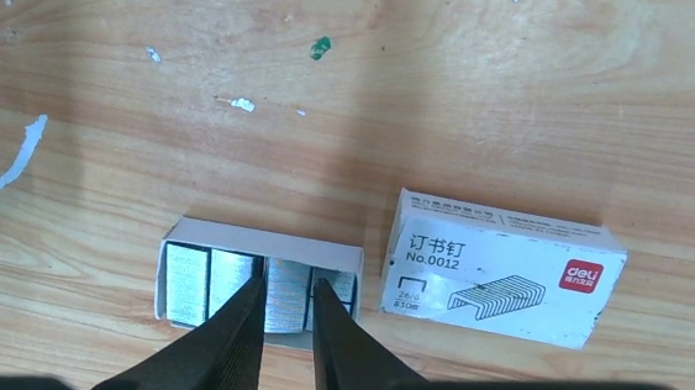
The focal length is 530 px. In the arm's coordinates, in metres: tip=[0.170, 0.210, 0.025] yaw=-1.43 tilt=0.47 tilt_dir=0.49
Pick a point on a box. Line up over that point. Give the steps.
Box: pixel (493, 270)
Where the gripper would land: (287, 288)
Gap right in the picture ≈ 0.053 m
Gap up in the picture ≈ 0.014 m
Picture right, in the arm's axes = (cos(yaw), sin(yaw)) = (cos(-1.43), sin(-1.43)) = (0.140, -0.990)
Picture up, in the arm's axes = (-sin(yaw), cos(yaw)) = (0.990, 0.140)
Move = gap right × picture right + gap up × picture up = 0.053 × (0.140, -0.990) + 0.014 × (0.990, 0.140) = (0.021, -0.051) m
New position = tip + move = (0.170, 0.210) + (0.021, -0.051) = (0.191, 0.159) m
Length of the move = √(0.021² + (-0.051)²) = 0.055 m
Already lined up (within 0.02 m)? 0.055 ≥ 0.02, so no
